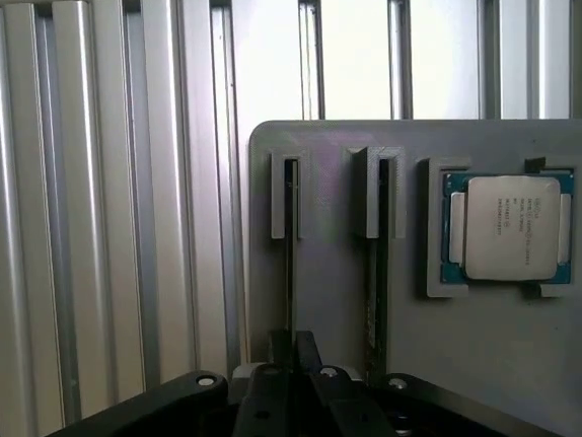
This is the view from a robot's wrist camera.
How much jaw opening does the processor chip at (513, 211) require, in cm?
3.8
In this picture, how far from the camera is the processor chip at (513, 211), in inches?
6.2
